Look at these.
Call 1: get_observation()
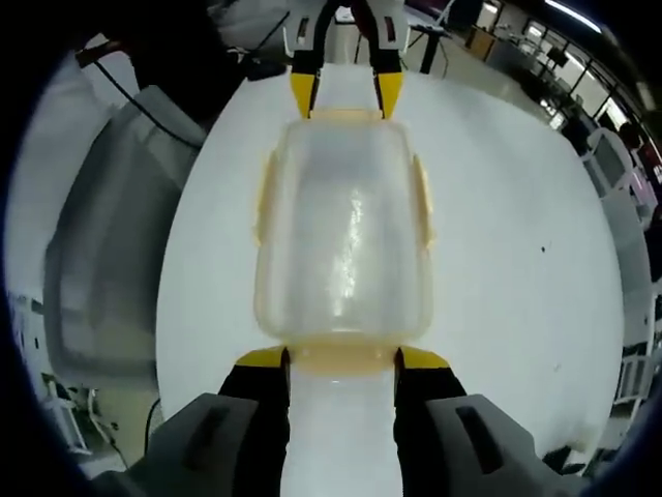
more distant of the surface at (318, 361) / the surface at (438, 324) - The surface at (438, 324)
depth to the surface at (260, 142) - 0.30 m
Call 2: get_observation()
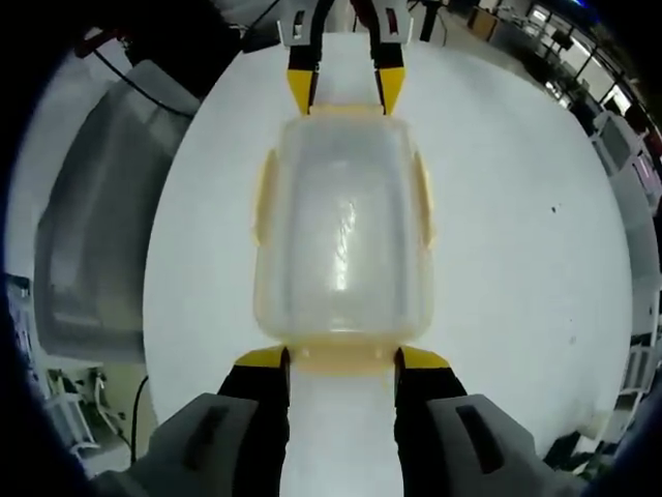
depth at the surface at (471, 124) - 0.25 m
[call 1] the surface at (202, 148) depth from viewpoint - 0.30 m
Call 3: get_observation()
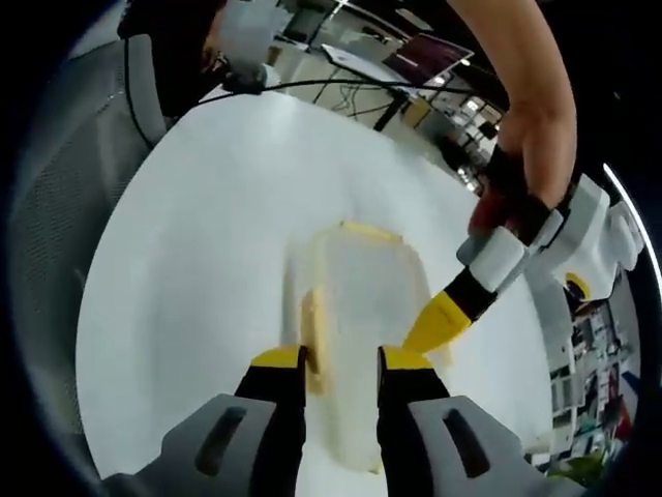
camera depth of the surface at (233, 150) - 0.25 m
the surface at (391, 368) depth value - 0.09 m
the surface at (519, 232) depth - 0.10 m
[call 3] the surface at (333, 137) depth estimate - 0.40 m
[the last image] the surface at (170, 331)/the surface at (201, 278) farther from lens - The surface at (201, 278)
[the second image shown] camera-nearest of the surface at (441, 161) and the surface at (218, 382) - The surface at (218, 382)
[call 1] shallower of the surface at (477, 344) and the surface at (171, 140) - The surface at (477, 344)
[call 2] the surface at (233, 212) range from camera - 0.21 m
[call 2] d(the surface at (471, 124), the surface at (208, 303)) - 0.42 m
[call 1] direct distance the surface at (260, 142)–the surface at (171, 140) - 0.17 m
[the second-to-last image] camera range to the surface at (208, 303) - 0.19 m
